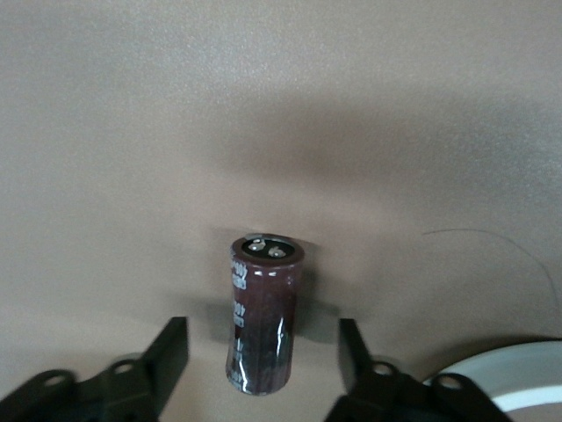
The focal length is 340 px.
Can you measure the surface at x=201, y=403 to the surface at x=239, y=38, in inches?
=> Around 7.2 in.
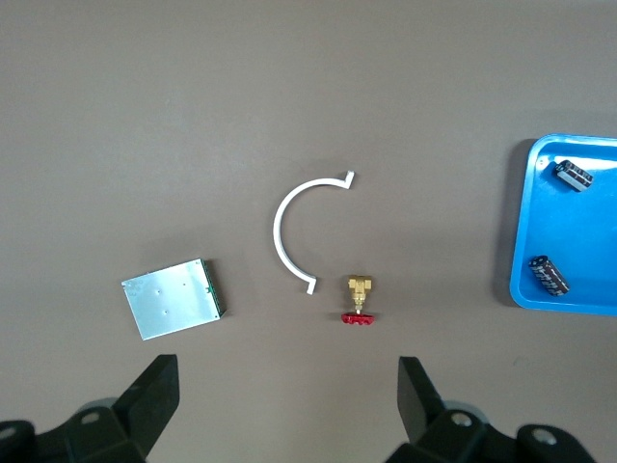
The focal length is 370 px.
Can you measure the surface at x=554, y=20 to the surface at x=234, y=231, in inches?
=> Around 22.7 in.
